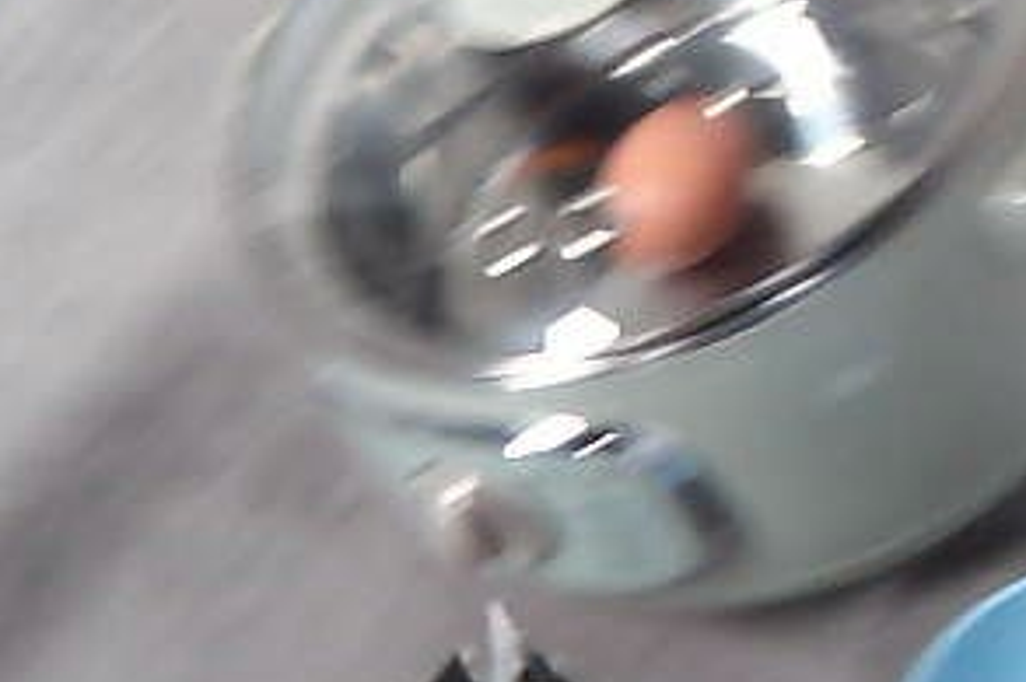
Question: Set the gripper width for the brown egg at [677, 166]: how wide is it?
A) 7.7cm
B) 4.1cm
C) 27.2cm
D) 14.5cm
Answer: B

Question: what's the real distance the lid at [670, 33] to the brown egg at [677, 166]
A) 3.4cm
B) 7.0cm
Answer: B

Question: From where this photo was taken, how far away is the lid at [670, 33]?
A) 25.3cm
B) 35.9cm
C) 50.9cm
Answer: C

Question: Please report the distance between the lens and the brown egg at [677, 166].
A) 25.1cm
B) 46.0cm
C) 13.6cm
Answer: B

